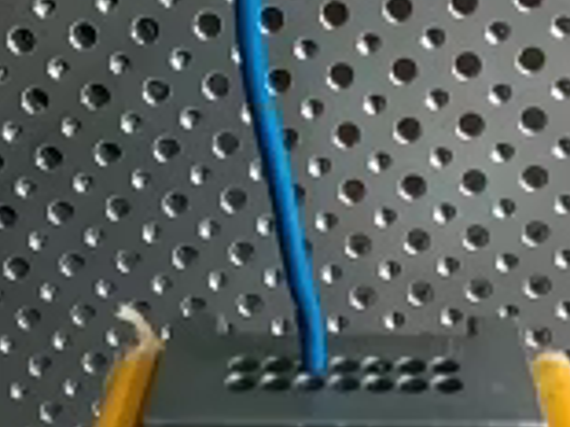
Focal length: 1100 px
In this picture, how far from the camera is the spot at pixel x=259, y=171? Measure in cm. 37.4 cm
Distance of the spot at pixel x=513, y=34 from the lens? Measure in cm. 34.3 cm
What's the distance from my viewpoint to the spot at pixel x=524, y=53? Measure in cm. 34.9 cm
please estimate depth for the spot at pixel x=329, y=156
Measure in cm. 36.6 cm
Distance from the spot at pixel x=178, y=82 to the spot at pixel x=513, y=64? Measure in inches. 4.2 in
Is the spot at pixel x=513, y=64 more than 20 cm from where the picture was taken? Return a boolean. True
